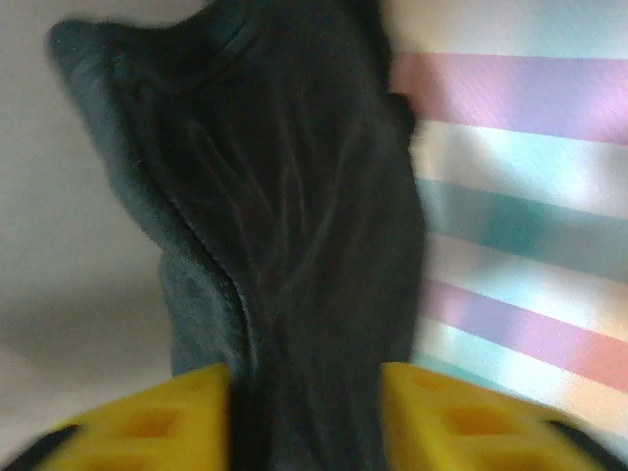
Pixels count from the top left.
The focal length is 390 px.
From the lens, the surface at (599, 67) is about forty-two centimetres away.
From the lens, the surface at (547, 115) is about forty-six centimetres away.
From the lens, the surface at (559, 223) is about fifty-one centimetres away.
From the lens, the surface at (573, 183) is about forty-eight centimetres away.
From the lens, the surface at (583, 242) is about fifty centimetres away.
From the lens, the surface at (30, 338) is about thirty-two centimetres away.
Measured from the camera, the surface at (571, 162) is forty-seven centimetres away.
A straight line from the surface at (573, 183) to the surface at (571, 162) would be three centimetres long.
